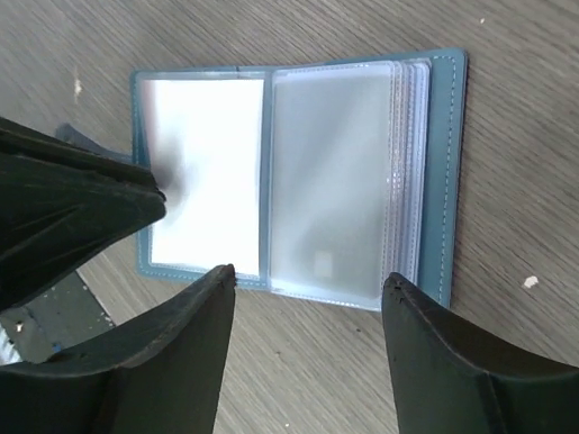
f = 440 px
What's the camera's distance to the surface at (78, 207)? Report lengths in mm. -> 181 mm
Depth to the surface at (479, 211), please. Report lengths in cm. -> 16.0 cm
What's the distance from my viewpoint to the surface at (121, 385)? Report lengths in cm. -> 6.5 cm
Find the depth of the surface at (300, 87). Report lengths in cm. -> 18.2 cm
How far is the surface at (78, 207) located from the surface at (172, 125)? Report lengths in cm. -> 6.1 cm
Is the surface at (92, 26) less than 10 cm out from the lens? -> nope
